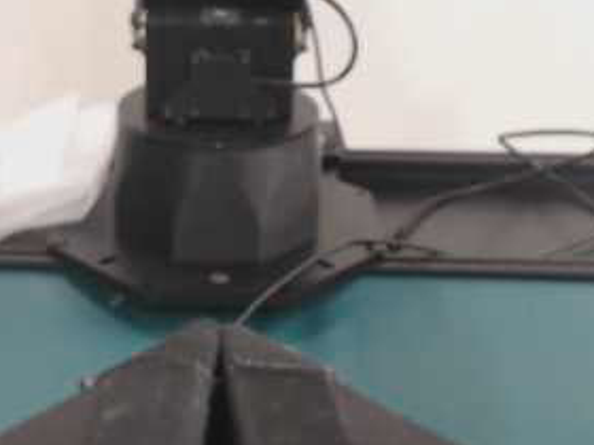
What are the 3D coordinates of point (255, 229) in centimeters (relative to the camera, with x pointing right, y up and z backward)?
(-2.4, -0.4, -77.0)

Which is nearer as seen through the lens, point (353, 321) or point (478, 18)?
point (353, 321)

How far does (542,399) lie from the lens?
0.710 m

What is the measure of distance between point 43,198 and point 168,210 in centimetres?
12.1

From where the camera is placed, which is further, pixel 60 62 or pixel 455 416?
pixel 60 62

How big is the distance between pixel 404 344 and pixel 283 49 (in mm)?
176

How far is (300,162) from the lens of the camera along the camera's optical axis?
0.779 metres

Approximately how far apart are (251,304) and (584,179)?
1.030 ft

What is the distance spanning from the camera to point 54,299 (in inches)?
30.45

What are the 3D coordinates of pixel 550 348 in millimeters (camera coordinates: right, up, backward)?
(139, -70, -757)

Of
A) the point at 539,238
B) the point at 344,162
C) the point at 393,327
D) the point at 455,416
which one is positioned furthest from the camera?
the point at 344,162

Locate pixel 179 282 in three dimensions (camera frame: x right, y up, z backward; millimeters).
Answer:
(-67, -34, -763)

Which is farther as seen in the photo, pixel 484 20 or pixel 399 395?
pixel 484 20

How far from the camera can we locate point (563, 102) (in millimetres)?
1379

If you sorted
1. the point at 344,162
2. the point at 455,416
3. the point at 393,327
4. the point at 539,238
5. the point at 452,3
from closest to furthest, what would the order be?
the point at 455,416, the point at 393,327, the point at 539,238, the point at 344,162, the point at 452,3

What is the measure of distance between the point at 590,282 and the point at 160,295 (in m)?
0.262

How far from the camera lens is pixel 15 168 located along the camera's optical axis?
2.853ft

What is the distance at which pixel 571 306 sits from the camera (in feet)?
2.625

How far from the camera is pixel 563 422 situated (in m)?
0.693

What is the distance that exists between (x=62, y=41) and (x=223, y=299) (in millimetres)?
652

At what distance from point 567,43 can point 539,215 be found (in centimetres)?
48.4

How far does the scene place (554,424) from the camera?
2.265 ft

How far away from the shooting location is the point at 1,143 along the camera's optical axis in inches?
35.14
